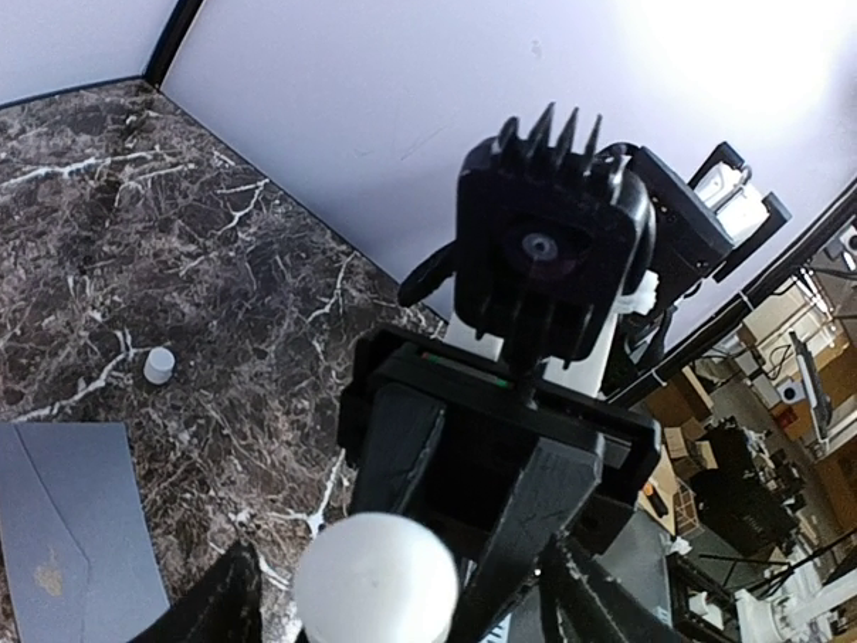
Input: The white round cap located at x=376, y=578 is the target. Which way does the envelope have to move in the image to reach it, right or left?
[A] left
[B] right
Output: [B] right
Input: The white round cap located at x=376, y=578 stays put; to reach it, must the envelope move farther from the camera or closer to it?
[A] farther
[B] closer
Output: [B] closer
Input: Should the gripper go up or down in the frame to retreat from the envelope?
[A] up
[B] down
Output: [A] up
